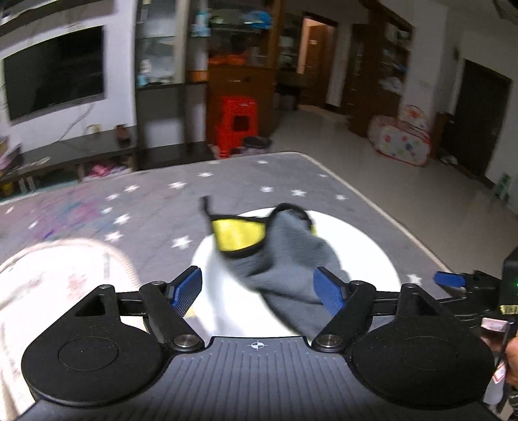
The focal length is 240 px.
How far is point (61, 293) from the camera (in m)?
0.21
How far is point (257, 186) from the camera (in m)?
0.47
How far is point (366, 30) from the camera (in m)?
2.65
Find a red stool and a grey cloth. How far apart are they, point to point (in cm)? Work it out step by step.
Red stool: pixel (238, 123), depth ≈ 208.4 cm
Grey cloth: pixel (279, 271), depth ≈ 26.6 cm
Offset across the image ≈ 88.7 cm
Depth offset = 208.4 - 26.6 = 181.8 cm
Straight-line distance = sqrt(offset across the image^2 + depth offset^2) = sqrt(88.7^2 + 181.8^2) = 202.3 cm
